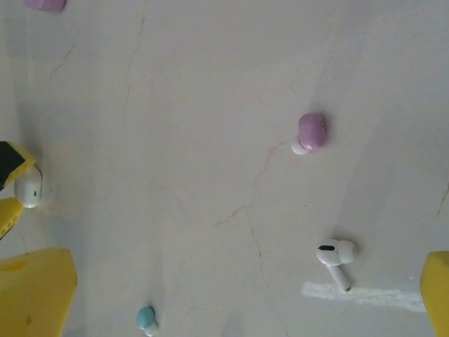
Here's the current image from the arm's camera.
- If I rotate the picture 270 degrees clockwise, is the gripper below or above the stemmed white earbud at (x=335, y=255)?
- below
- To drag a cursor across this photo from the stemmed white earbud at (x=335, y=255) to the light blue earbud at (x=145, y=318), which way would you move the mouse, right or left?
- left
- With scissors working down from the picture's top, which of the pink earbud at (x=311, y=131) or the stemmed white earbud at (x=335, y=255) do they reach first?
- the pink earbud
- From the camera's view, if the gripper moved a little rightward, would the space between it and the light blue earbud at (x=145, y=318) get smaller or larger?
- larger
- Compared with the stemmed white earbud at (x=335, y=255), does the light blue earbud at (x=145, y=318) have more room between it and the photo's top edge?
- yes
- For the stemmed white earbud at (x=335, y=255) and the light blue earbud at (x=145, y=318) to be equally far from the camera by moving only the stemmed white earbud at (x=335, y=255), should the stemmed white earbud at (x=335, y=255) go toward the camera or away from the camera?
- away from the camera
